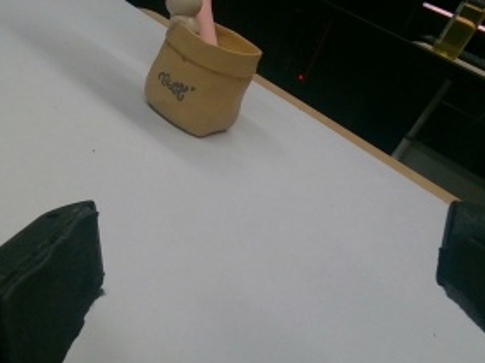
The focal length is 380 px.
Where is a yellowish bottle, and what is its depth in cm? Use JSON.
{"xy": [465, 18], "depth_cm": 108.5}
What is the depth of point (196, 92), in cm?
29.4
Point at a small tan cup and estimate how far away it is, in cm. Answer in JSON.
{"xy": [202, 79], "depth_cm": 28.9}
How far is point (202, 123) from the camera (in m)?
0.308
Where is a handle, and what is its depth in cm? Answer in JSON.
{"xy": [184, 2], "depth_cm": 27.9}
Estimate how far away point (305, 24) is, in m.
1.790
